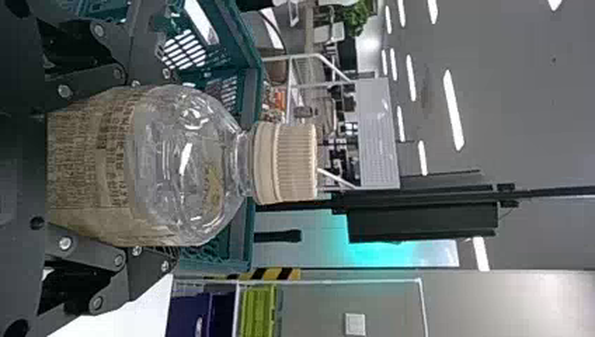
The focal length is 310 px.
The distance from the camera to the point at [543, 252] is 244 cm.
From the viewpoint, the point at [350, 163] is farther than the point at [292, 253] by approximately 685 cm.
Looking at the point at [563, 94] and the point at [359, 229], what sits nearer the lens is the point at [359, 229].
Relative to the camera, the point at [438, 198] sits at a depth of 143 cm.
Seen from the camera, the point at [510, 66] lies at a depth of 314 cm.
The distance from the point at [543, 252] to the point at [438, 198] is 174 cm.
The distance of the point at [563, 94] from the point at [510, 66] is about 91 cm.
